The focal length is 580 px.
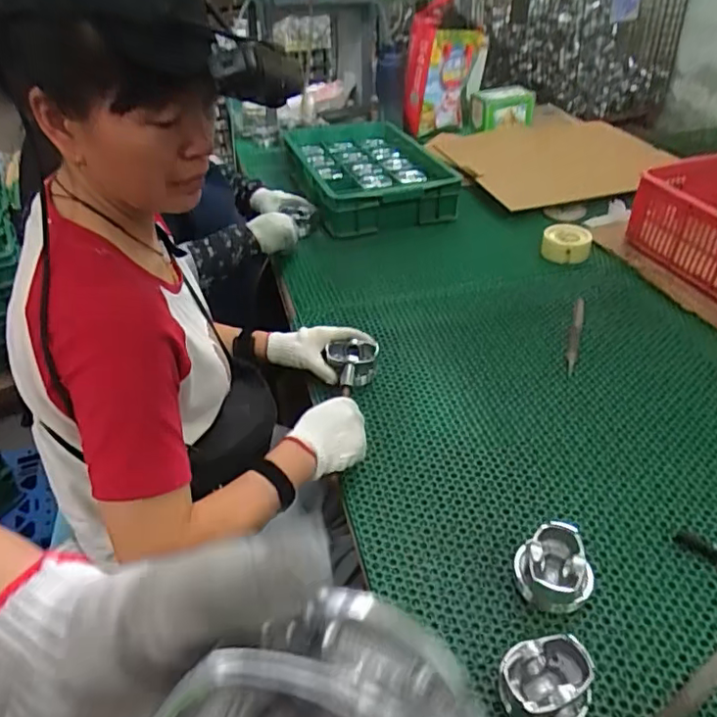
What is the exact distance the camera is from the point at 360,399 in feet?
2.873

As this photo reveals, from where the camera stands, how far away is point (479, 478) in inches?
30.02

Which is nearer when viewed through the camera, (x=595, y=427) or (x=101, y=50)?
(x=101, y=50)

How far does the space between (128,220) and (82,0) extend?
0.678 feet

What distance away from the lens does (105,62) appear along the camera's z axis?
0.490 meters

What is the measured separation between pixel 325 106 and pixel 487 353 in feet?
3.776

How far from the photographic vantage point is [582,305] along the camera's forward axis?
41.43 inches

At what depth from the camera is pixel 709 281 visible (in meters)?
1.028

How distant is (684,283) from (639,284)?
74 millimetres

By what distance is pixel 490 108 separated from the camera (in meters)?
1.727

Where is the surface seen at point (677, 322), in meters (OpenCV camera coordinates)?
(0.556, -0.062, 1.006)

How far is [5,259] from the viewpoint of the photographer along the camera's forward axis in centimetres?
155.8

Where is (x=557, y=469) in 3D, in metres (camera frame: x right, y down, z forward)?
(0.266, 0.148, 0.769)

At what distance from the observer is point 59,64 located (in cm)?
49.7

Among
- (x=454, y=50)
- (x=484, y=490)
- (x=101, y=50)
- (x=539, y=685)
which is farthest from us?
(x=454, y=50)

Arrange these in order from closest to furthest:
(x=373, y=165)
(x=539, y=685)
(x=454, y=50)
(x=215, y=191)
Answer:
(x=539, y=685)
(x=215, y=191)
(x=373, y=165)
(x=454, y=50)

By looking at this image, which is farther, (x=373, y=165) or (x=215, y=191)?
(x=373, y=165)

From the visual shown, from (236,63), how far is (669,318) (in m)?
0.869

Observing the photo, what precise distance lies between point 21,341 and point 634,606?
27.14 inches

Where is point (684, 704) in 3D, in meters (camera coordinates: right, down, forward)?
(0.305, 0.324, 0.541)

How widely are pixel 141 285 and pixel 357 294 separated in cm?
54.9

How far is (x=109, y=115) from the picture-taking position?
1.599 feet

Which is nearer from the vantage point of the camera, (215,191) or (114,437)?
(114,437)
